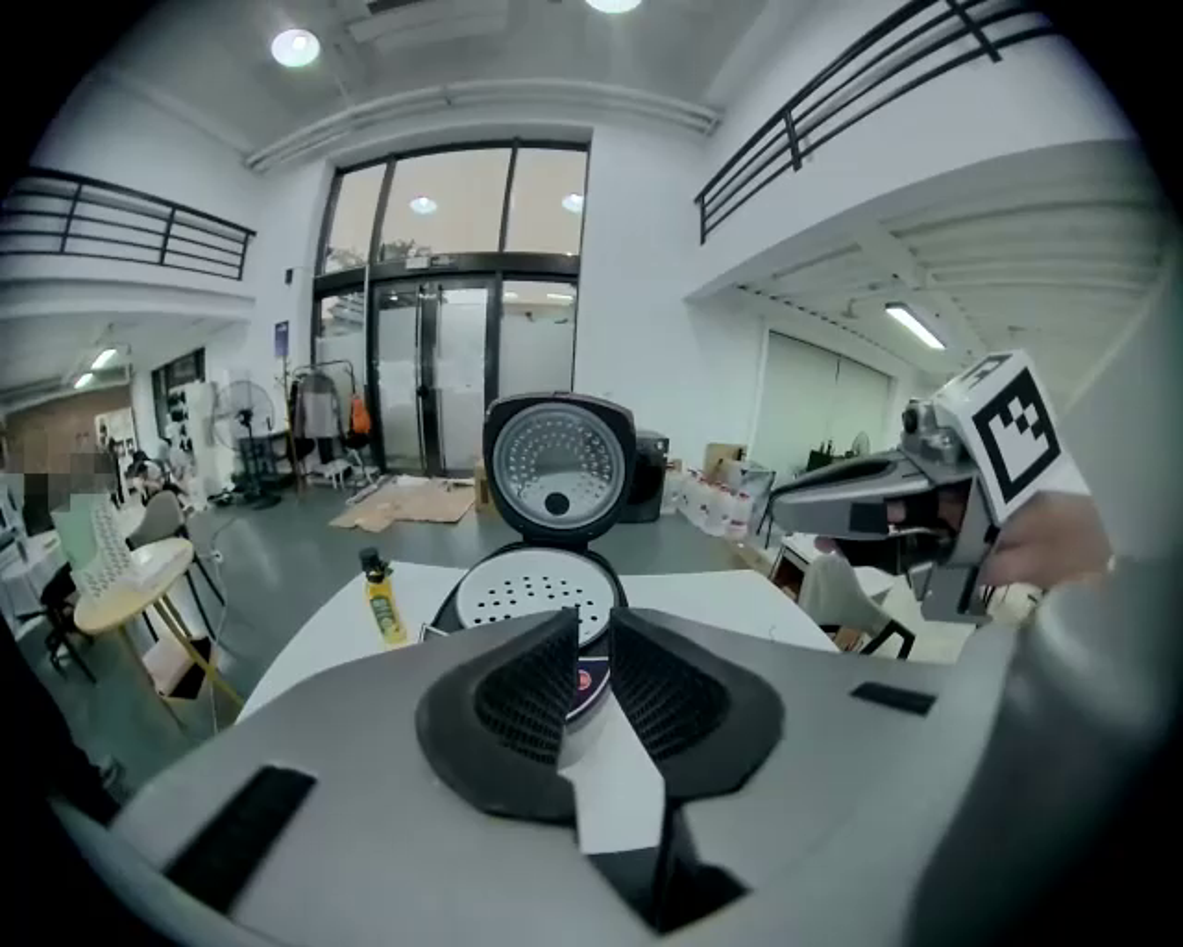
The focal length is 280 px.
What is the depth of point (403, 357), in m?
2.804
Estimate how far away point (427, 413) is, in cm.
304.3
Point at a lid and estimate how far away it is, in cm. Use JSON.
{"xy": [561, 455], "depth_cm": 47.6}
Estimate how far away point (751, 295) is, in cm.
284.3
